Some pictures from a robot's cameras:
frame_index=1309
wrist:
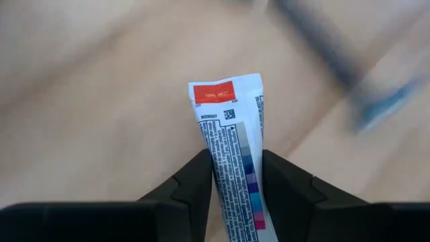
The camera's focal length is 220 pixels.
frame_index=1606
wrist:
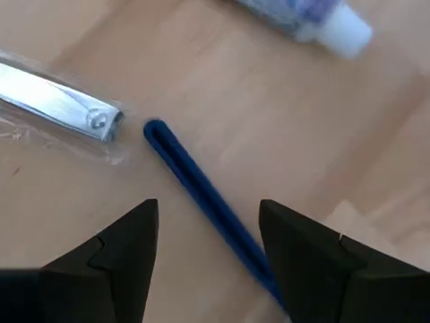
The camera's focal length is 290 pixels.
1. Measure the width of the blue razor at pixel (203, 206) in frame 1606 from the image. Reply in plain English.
It's about 0.010 metres across.
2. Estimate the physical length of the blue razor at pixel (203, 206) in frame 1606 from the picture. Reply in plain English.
Best guess, 0.082 metres.
